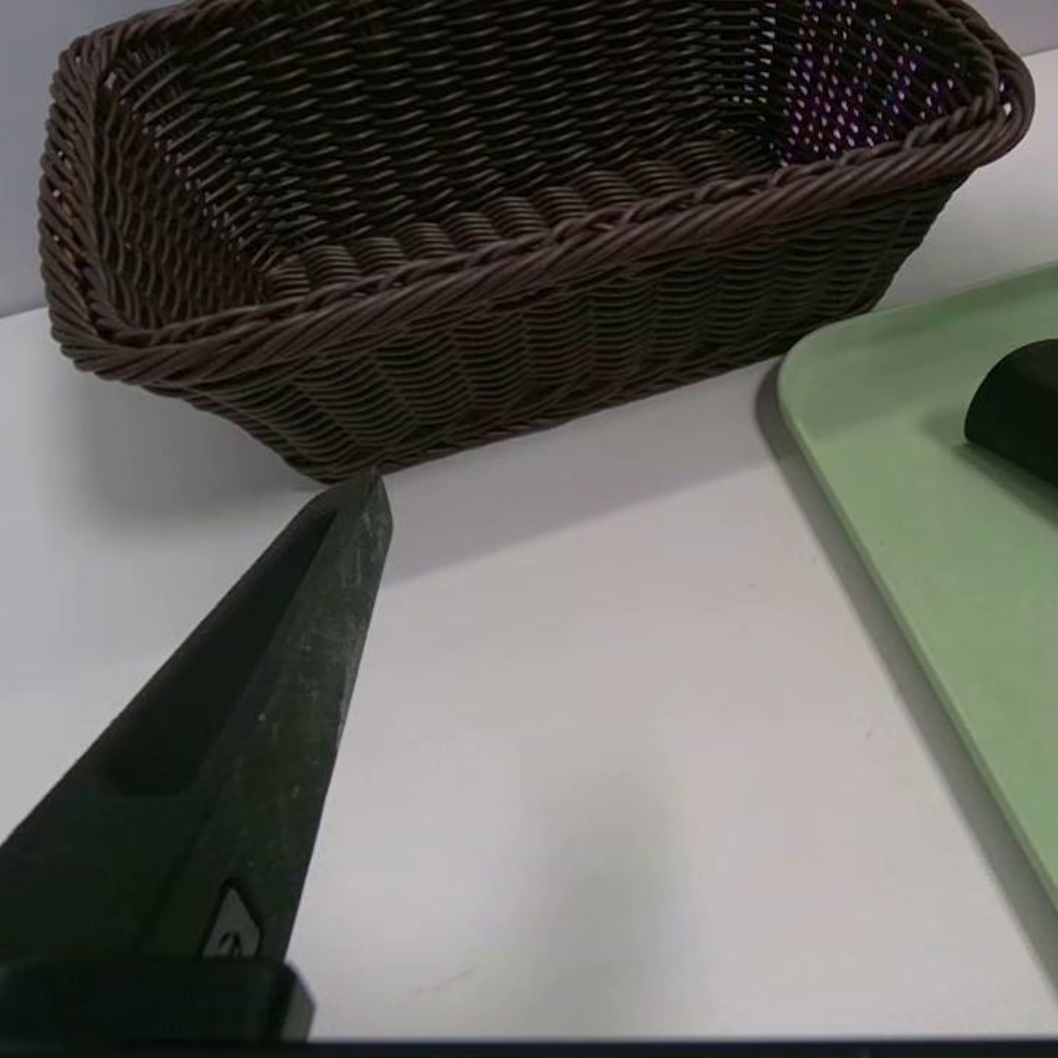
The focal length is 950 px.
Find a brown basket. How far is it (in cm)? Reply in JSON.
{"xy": [434, 222], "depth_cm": 42.3}
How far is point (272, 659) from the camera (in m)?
0.086
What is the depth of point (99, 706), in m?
0.298
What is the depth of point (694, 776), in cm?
26.8
